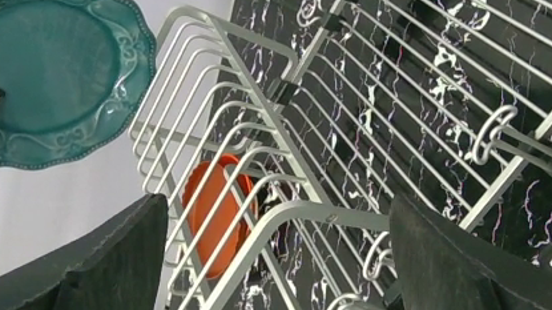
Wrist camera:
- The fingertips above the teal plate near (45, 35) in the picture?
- No.
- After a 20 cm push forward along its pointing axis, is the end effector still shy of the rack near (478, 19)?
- yes
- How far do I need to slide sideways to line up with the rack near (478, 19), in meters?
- To be in line with the rack near (478, 19), the fingertips should slide 0.196 m right.
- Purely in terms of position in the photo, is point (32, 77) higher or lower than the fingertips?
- Point (32, 77) is higher in the photo.
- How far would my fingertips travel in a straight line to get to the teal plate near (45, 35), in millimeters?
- The teal plate near (45, 35) sits 396 mm from the gripper's fingertips.
